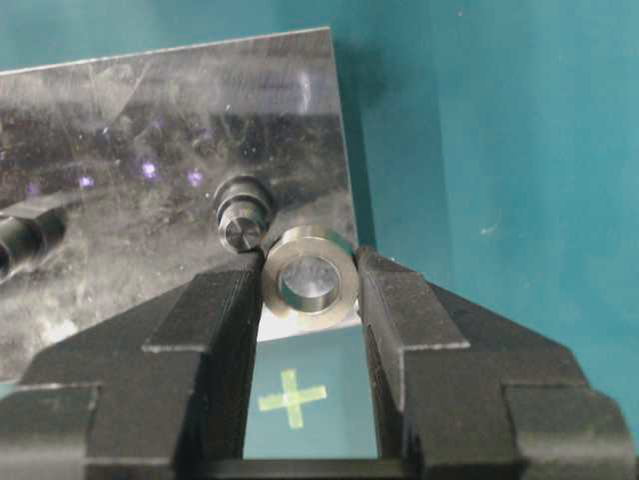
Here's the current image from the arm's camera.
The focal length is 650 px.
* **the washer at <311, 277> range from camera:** 22.0 centimeters.
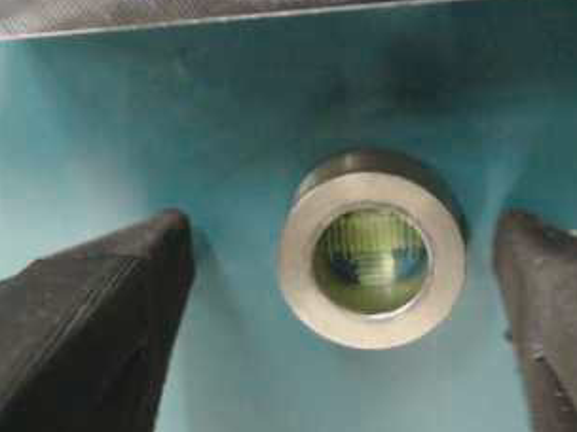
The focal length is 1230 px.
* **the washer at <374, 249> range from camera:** 16.7 centimeters.
